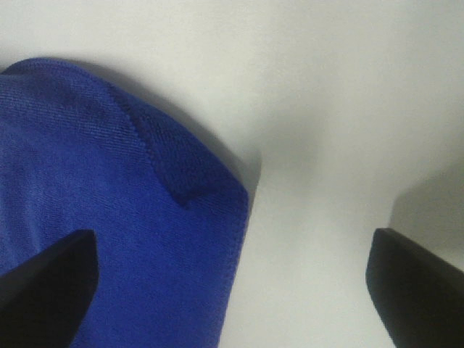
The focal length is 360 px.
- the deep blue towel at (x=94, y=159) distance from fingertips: 9.1 cm
